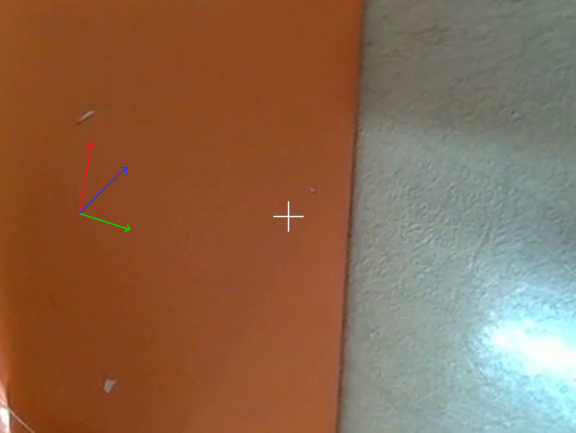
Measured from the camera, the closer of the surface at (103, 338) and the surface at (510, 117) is the surface at (103, 338).
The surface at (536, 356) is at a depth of 12 centimetres.
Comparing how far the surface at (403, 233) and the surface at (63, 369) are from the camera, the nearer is the surface at (63, 369).
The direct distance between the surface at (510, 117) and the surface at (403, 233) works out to 3 centimetres.
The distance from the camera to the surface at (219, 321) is 10 centimetres.
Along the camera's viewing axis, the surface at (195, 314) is 10 centimetres out.
